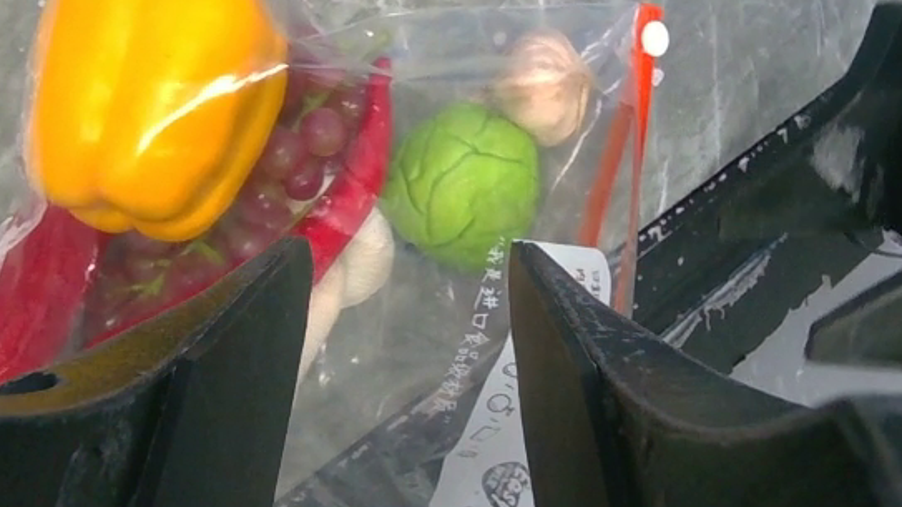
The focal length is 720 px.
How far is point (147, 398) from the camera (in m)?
0.068
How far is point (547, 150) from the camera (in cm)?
30.6
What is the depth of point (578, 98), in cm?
30.7
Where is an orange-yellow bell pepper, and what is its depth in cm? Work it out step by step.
Location: (161, 44)
Edge pixels: (33, 70), (276, 117)
Size in the image = sqrt((276 - 33)**2 + (117 - 70)**2) = 248 px
Actual size ~ 7.1 cm
Distance from the camera = focal length * actual size / size in the image = 720 * 7.1 / 248 = 20.6 cm
